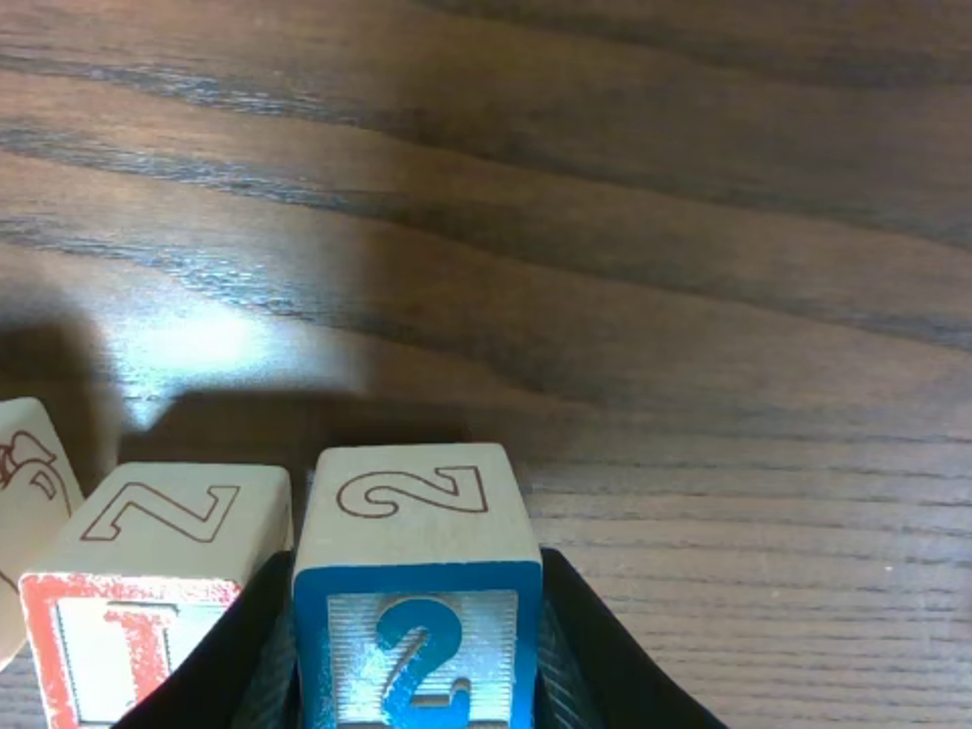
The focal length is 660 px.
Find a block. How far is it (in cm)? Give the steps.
Location: (420, 568)
Edges: (294, 588), (541, 584)
Apparent size = √((541 − 294)² + (588 − 584)²) = 247 px
Physical size ≈ 2.9 cm
Distance = focal length × physical size ÷ apparent size = 660 × 2.9 ÷ 247 = 7.7 cm
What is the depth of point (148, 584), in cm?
8.7
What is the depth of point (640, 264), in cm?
10.0
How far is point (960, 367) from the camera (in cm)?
10.4
